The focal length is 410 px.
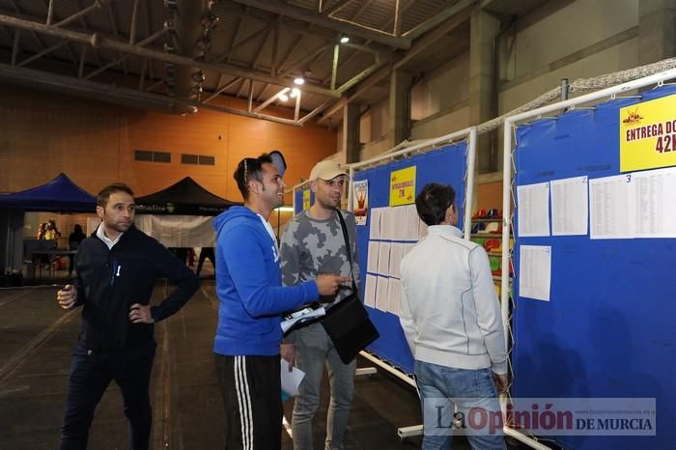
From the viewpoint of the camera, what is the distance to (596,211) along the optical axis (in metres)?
1.93

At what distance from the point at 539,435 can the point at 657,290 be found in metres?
1.02

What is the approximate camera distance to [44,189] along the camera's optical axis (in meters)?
9.23

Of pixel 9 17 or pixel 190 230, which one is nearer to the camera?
pixel 9 17

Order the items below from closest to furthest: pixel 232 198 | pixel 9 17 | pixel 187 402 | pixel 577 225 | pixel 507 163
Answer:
1. pixel 577 225
2. pixel 507 163
3. pixel 187 402
4. pixel 9 17
5. pixel 232 198

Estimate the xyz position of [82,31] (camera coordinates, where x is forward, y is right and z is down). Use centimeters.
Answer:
(1020, -638, -484)

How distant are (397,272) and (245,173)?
77.8 inches

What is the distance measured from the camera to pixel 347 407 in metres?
2.27

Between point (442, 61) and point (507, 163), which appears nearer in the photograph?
point (507, 163)

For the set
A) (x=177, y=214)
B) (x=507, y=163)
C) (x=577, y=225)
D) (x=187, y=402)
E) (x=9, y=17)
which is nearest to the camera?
(x=577, y=225)

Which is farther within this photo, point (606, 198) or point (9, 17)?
point (9, 17)

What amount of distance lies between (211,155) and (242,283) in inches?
585

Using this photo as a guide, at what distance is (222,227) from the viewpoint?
4.96 ft

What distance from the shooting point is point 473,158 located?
2.56 meters

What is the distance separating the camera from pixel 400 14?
8.30 meters

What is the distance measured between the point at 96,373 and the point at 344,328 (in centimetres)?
118

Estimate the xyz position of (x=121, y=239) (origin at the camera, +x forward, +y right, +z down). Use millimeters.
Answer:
(2014, -1070, 74)

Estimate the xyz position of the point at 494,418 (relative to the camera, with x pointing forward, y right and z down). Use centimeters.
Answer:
(157, 61, 75)

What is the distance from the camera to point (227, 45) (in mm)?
11055

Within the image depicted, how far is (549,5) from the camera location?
7.64 meters

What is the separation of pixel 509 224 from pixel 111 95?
12.2m

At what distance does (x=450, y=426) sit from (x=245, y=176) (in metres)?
1.35

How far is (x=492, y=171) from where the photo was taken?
8445mm
